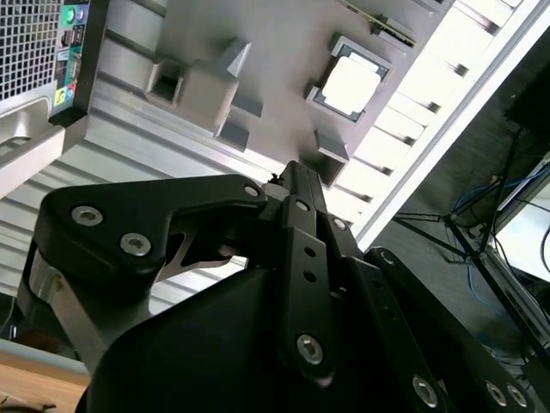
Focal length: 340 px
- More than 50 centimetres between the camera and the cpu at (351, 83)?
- no
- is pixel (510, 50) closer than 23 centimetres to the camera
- no
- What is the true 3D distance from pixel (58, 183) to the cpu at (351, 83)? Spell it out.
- thirty-five centimetres
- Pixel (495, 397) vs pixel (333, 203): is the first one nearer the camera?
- yes
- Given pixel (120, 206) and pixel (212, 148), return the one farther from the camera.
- pixel (212, 148)
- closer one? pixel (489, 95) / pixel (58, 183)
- pixel (489, 95)
